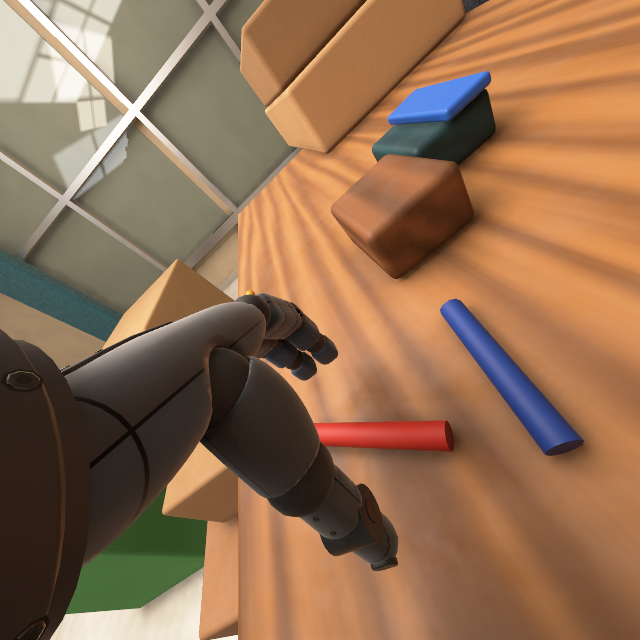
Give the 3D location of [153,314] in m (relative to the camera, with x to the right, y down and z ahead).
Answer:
(-0.901, -0.030, 1.422)

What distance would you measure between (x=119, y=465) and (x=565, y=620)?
0.520ft

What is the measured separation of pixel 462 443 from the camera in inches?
5.75

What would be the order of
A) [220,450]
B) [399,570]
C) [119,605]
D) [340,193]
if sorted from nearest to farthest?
[220,450], [399,570], [340,193], [119,605]

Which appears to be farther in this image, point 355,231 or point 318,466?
point 355,231

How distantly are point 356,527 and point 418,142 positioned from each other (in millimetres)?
332

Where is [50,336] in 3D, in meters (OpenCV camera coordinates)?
(-3.100, 0.190, 3.023)

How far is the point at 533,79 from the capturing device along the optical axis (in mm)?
300

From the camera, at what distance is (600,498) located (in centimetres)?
10.6

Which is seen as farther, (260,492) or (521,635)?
(521,635)

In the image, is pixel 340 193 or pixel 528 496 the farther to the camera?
pixel 340 193

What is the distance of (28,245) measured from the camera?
2.41 m

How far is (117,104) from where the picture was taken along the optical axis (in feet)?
6.97

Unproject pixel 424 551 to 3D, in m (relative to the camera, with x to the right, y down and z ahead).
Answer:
(0.052, 0.115, 0.131)

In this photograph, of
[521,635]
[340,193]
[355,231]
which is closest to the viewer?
[521,635]

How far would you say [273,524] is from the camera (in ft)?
0.62

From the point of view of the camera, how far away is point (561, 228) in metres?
0.18

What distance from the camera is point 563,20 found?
33.1cm

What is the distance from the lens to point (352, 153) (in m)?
0.56

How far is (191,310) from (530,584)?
73.96 inches

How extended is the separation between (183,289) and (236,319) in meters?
1.97

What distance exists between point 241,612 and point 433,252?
0.30 metres

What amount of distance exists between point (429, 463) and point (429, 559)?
0.138 ft
